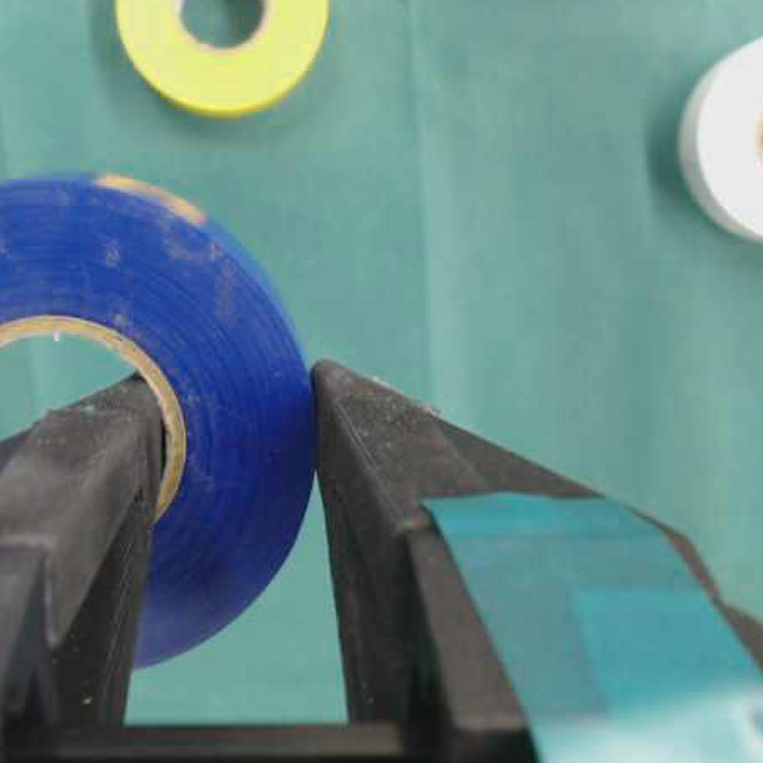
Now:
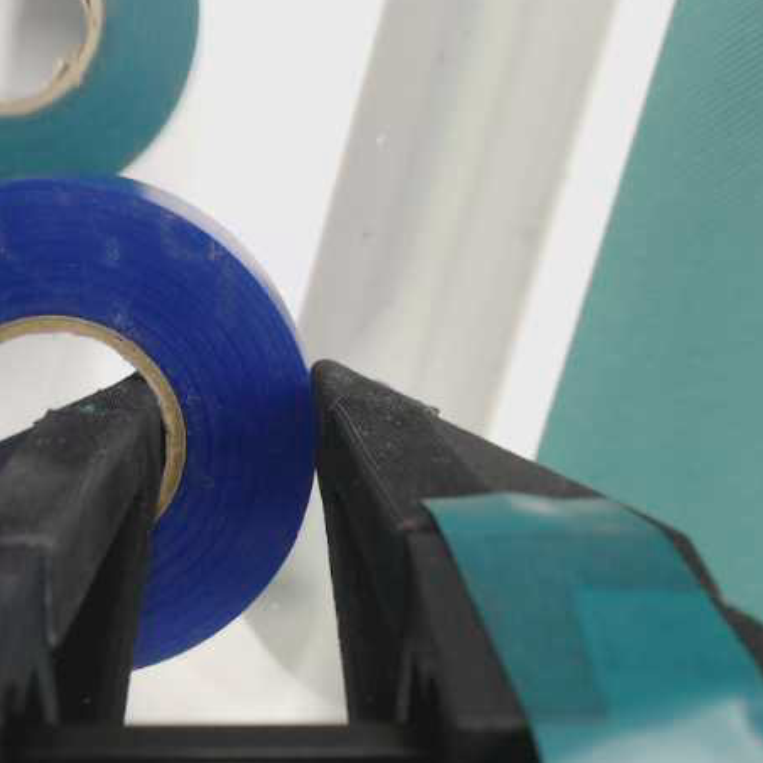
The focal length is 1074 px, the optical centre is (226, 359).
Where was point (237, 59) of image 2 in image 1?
out of view
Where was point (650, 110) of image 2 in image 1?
hidden
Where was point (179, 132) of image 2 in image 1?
out of view
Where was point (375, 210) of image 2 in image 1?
out of view
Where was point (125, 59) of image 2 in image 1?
out of view
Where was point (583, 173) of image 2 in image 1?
out of view
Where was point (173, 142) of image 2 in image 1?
out of view
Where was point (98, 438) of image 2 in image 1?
on the gripper
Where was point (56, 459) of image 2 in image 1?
on the gripper
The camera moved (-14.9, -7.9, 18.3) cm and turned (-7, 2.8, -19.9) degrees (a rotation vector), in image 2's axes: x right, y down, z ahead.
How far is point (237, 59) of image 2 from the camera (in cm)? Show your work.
Same point in image 1: out of view, so can't triangulate
Depth by eye ~ 21.0 cm
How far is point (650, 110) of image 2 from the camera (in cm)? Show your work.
Same point in image 1: hidden, so can't triangulate
Depth by eye ~ 21.2 cm
